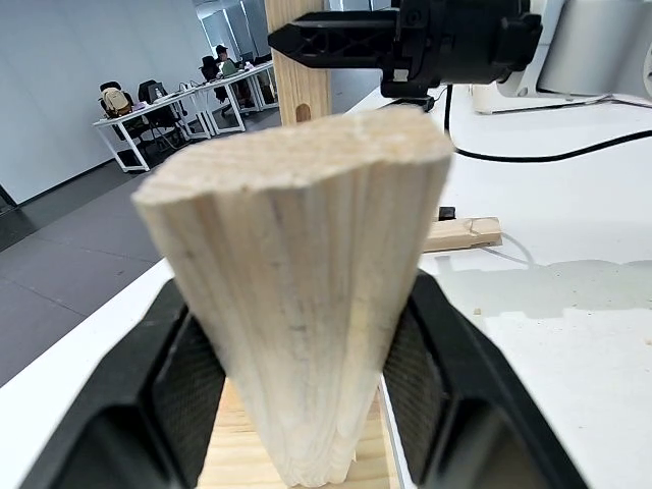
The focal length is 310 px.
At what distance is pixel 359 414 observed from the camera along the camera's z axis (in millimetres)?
98

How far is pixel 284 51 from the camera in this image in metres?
0.19

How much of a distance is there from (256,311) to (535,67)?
21.1 cm

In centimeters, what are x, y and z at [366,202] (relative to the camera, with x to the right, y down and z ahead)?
(0.8, -0.9, 5.3)

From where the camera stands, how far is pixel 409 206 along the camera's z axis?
5.4 centimetres

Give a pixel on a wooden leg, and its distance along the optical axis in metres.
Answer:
(305, 307), 0.061 metres

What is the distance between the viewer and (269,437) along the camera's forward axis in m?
0.11

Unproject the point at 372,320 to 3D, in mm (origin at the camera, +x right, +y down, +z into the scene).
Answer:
(11, 14, 67)

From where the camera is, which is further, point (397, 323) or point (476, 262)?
point (476, 262)

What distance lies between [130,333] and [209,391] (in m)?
0.02

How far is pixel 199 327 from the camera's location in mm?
65

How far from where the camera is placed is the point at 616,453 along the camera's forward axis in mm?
177

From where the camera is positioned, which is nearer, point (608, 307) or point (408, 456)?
point (408, 456)

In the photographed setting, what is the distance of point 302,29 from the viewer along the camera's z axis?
18.0cm

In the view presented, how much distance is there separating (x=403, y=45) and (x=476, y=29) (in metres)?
0.04

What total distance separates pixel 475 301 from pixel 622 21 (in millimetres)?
217

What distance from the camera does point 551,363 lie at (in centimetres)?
22.9
